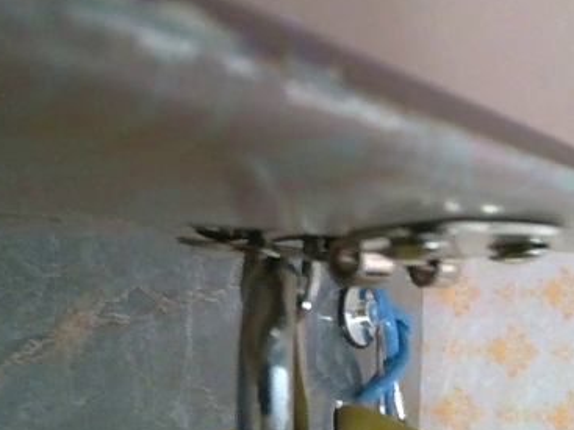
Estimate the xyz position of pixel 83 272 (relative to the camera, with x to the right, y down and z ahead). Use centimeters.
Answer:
(-5.8, 1.6, 17.6)

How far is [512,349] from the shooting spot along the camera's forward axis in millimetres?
710

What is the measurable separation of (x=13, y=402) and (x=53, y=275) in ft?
0.109

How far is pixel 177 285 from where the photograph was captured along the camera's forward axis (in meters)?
0.222

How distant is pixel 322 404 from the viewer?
366mm

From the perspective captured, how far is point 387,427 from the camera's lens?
83 millimetres

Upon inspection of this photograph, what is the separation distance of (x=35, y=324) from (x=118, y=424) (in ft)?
0.157

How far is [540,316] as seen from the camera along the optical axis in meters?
0.711

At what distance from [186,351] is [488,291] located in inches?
23.27

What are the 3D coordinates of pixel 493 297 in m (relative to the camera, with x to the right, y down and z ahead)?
(0.250, 0.100, 0.739)

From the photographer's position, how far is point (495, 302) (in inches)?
28.96

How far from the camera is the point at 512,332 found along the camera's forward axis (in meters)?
0.717

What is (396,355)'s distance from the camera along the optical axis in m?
0.422

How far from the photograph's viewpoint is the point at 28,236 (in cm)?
15.7

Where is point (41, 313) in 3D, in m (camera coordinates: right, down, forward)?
(-0.064, 0.026, 0.160)
